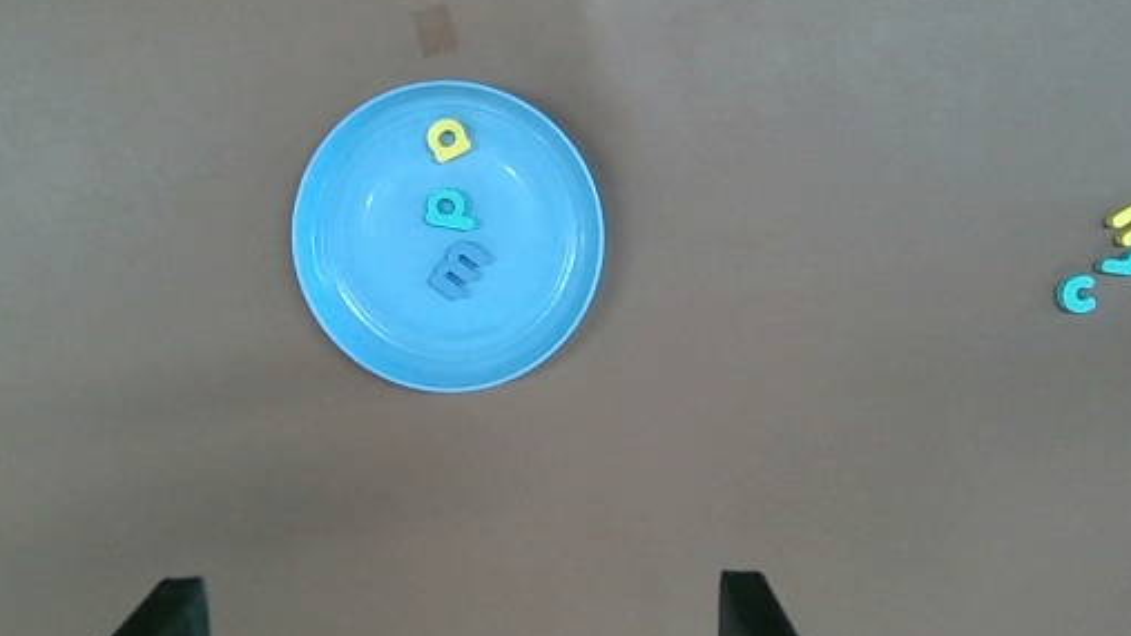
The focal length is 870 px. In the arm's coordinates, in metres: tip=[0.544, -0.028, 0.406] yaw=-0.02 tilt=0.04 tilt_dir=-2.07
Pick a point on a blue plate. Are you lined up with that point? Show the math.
Blue plate: pixel (449, 275)
Spot straight below the gripper: (517, 284)
Offset right in the picture ≈ -0.044 m
Offset up in the picture ≈ 0.007 m
Picture right, in the arm's axes = (cos(yaw), sin(yaw)) = (cos(-0.02), sin(-0.02)) = (1.000, -0.020)
Picture up, in the arm's axes = (-sin(yaw), cos(yaw)) = (0.020, 1.000)
Move = offset right × picture right + offset up × picture up = -0.044 × (1.000, -0.020) + 0.007 × (0.020, 1.000) = (-0.044, 0.008) m
Goal = tip + move = (0.544, -0.028) + (-0.044, 0.008) = (0.500, -0.020) m
Distance to move = √((-0.044)² + 0.008²) = 0.045 m
Lined up (within 0.02 m)? 0.045 ≥ 0.02, so no
